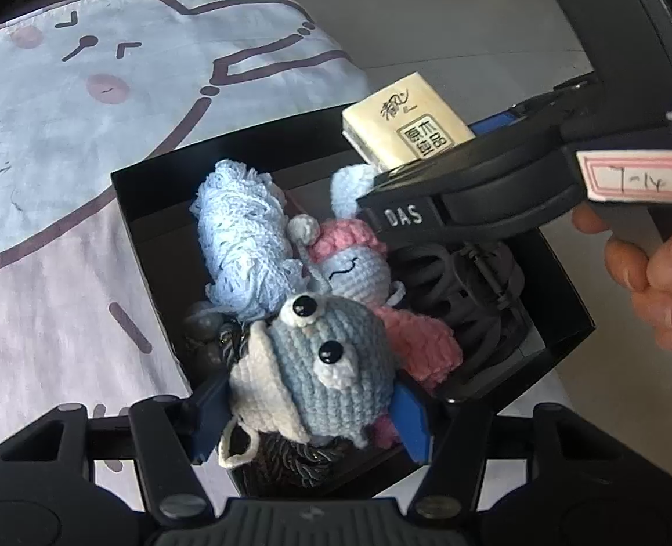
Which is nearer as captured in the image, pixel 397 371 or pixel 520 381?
pixel 397 371

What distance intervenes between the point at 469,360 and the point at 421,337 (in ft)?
0.166

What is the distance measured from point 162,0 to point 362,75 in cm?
21.0

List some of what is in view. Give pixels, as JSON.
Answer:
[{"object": "open black rectangular box", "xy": [132, 198]}]

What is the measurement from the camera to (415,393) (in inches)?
4.58

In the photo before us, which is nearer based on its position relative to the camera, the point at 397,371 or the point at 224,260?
the point at 397,371

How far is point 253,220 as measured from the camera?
0.189m

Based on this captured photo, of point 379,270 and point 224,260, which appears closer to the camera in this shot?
point 224,260

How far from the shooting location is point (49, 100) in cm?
26.7

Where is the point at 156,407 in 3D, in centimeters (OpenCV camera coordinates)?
(-4.2, 3.2, 9.3)

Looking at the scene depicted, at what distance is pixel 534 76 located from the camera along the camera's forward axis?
2.383 feet

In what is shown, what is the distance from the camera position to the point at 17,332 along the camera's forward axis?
0.648ft

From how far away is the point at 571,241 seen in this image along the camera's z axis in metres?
0.568

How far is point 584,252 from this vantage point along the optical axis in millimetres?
566

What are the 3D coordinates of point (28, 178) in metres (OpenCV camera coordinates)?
(-0.209, -0.066, 0.237)

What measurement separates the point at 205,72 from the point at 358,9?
514mm

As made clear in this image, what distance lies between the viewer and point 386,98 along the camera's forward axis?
0.216 metres

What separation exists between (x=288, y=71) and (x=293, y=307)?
0.860ft
